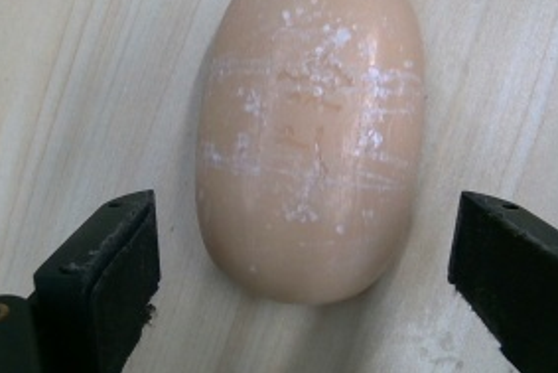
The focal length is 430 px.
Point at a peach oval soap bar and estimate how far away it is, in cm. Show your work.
Pixel: (306, 156)
Opposite edges: (200, 120), (419, 140)
Apparent size = √((419 - 200)² + (140 - 120)²) = 220 px
True size ≈ 5.6 cm
Distance from the camera = focal length × true size / apparent size = 430 × 5.6 / 220 = 10.9 cm
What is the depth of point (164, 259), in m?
0.133
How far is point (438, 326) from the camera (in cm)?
12.7
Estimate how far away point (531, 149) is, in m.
0.125
